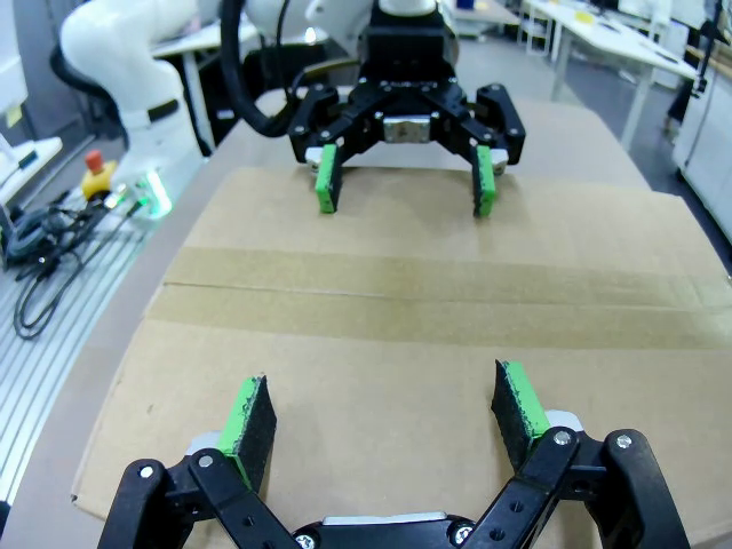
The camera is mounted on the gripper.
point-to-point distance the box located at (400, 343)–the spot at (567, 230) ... 128 mm
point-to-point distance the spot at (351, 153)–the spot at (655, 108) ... 4355 mm
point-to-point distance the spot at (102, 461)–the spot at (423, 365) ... 140 mm
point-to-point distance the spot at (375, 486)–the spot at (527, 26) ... 4934 mm
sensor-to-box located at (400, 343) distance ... 175 mm
